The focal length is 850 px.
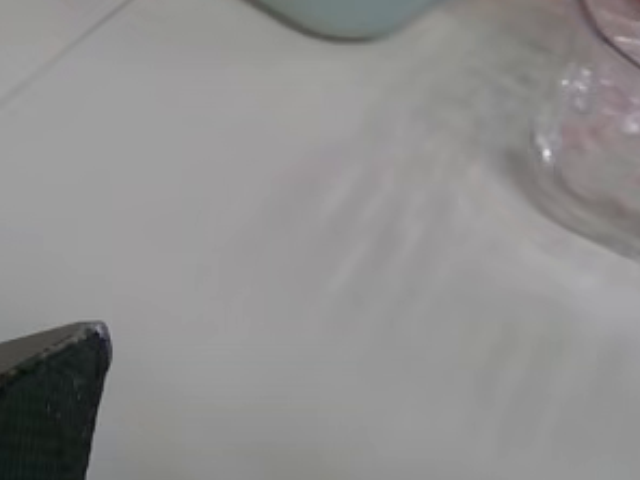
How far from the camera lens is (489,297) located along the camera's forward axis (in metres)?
0.283

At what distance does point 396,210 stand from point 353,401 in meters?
0.079

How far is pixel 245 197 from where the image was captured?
293mm

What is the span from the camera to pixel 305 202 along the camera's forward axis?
296 mm

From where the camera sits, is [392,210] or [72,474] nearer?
[72,474]

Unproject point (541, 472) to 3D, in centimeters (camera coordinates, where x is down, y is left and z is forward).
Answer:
(6.7, -6.4, 24.3)

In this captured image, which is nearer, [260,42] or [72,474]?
[72,474]

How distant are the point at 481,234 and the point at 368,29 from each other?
10.4cm

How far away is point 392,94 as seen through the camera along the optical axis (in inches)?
13.30

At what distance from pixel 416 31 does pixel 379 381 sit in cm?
17.0

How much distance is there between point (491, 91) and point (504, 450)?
159 mm

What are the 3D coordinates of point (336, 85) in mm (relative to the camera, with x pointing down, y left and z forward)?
(-60, -7, 336)

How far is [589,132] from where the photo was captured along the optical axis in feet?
0.966

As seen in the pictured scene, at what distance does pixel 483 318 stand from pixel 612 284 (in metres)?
0.053

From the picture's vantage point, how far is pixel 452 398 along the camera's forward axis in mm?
255

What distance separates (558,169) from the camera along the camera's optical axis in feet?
1.034

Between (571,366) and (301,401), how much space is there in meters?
0.090

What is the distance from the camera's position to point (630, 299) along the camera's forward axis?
29.2 centimetres

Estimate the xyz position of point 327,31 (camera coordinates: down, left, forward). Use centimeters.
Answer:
(-8.4, -0.3, 35.1)

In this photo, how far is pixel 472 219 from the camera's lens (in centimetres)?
30.4
